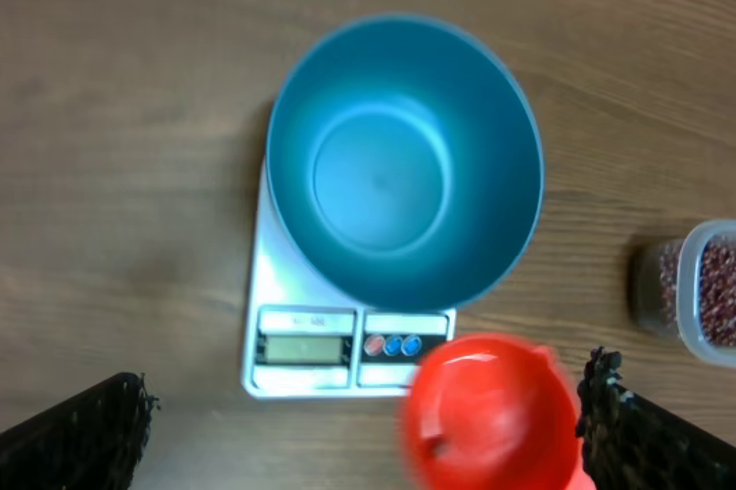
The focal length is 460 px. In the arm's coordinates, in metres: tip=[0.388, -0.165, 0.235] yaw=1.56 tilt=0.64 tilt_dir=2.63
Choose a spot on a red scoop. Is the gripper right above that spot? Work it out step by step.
Red scoop: pixel (490, 440)
Going straight down, the gripper lands at: (257, 319)
Gap right in the picture ≈ 0.068 m
Gap up in the picture ≈ -0.033 m
Picture right, in the arm's axes = (cos(yaw), sin(yaw)) = (cos(1.56), sin(1.56)) = (0.011, 1.000)
Picture up, in the arm's axes = (-sin(yaw), cos(yaw)) = (-1.000, 0.011)
Move = gap right · picture right + gap up · picture up = 0.068 · (0.011, 1.000) + (-0.033) · (-1.000, 0.011) = (0.034, 0.068) m
Goal = tip + move = (0.388, -0.165) + (0.034, 0.068) = (0.422, -0.097) m
Length of the move = √(0.034² + 0.068²) = 0.076 m
Lined up (within 0.02 m)? 0.076 ≥ 0.02, so no
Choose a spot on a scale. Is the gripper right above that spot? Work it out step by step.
Scale: pixel (330, 349)
Going straight down, the gripper lands at: (257, 319)
Gap right in the picture ≈ 0.050 m
Gap up in the picture ≈ -0.022 m
Picture right, in the arm's axes = (cos(yaw), sin(yaw)) = (cos(1.56), sin(1.56)) = (0.011, 1.000)
Picture up, in the arm's axes = (-sin(yaw), cos(yaw)) = (-1.000, 0.011)
Move = gap right · picture right + gap up · picture up = 0.050 · (0.011, 1.000) + (-0.022) · (-1.000, 0.011) = (0.023, 0.050) m
Goal = tip + move = (0.388, -0.165) + (0.023, 0.050) = (0.411, -0.115) m
Length of the move = √(0.023² + 0.050²) = 0.055 m
Lined up (within 0.02 m)? 0.055 ≥ 0.02, so no
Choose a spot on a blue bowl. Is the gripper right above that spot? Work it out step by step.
Blue bowl: pixel (404, 148)
Going straight down, the gripper lands at: (257, 319)
Gap right in the picture ≈ 0.095 m
Gap up in the picture ≈ 0.118 m
Picture right, in the arm's axes = (cos(yaw), sin(yaw)) = (cos(1.56), sin(1.56)) = (0.011, 1.000)
Picture up, in the arm's axes = (-sin(yaw), cos(yaw)) = (-1.000, 0.011)
Move = gap right · picture right + gap up · picture up = 0.095 · (0.011, 1.000) + 0.118 · (-1.000, 0.011) = (-0.117, 0.096) m
Goal = tip + move = (0.388, -0.165) + (-0.117, 0.096) = (0.271, -0.069) m
Length of the move = √((-0.117)² + 0.096²) = 0.151 m
Lined up (within 0.02 m)? 0.151 ≥ 0.02, so no
